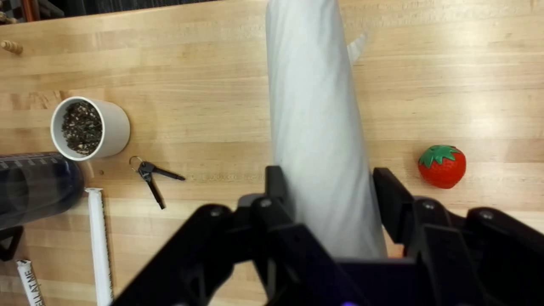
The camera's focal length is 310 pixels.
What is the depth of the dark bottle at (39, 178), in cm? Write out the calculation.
Actual span ≈ 8.5 cm
Endpoints: (38, 153), (42, 217)
Span in pixels = √((42 - 38)² + (217 - 153)²) = 64 px
Distance = focal length × actual span / span in pixels = 310 × 8.5 / 64 = 41.2 cm
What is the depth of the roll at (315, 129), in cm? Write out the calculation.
Actual span ≈ 4.7 cm
Endpoints: (271, 134), (361, 125)
Span in pixels = √((361 - 271)² + (134 - 125)²) = 90 px
Distance = focal length × actual span / span in pixels = 310 × 4.7 / 90 = 16.2 cm
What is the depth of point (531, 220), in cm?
34.6
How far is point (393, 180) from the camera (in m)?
0.149
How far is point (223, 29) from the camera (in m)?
0.399
